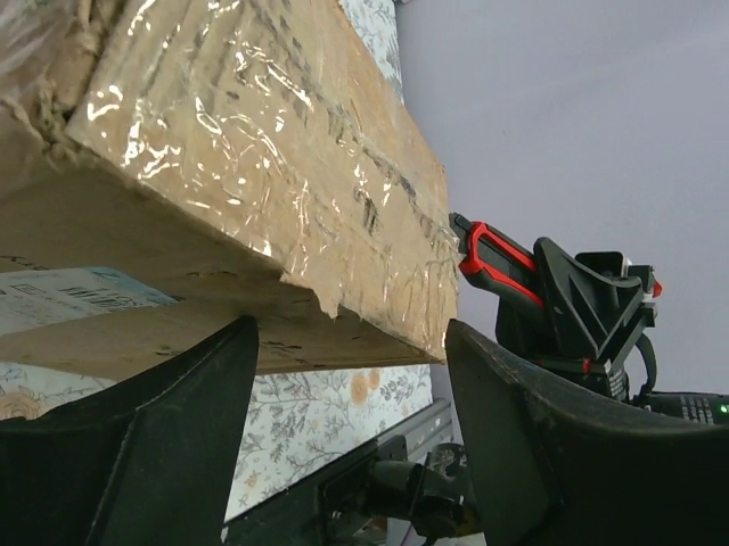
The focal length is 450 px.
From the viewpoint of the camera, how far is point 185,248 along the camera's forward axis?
3.57 inches

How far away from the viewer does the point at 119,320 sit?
0.145 metres

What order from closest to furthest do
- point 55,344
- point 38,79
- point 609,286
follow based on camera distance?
point 38,79 → point 55,344 → point 609,286

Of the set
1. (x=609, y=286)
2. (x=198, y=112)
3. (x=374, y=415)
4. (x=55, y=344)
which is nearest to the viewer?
(x=198, y=112)

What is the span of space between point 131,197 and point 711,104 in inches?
30.10

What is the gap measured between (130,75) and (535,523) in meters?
0.098

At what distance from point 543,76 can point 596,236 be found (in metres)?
0.269

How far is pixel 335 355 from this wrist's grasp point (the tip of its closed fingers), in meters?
0.029

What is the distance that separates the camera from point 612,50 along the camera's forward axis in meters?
0.657

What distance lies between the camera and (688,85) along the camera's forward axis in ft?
1.992

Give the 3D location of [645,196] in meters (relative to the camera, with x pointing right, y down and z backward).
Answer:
(0.413, -0.115, -0.630)

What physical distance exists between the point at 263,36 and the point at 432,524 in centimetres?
47.1

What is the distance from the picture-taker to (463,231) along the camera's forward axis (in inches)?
9.04

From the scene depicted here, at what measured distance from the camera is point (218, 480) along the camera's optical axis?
10.5 centimetres

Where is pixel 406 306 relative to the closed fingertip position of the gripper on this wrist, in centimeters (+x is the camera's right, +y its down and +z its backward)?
(1.9, -0.8, -0.3)

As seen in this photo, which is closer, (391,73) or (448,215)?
(448,215)

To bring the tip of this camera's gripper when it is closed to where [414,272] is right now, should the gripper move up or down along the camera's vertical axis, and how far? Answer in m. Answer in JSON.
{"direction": "up", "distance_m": 0.020}

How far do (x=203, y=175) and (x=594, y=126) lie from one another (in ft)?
2.399

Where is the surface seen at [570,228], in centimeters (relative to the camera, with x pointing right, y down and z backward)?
(32.9, -7.5, -68.3)

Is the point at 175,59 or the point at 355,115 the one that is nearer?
the point at 175,59

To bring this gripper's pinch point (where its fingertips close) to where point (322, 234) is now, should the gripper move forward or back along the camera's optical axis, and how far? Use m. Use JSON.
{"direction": "back", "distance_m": 0.035}

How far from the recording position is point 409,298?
0.155 meters

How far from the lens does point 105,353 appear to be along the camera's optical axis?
0.197 metres

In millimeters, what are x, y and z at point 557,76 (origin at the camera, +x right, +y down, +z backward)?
(317, -315, -695)

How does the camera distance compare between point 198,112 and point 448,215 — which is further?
point 448,215

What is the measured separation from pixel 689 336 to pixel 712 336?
2.4cm

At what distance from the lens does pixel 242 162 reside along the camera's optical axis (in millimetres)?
91
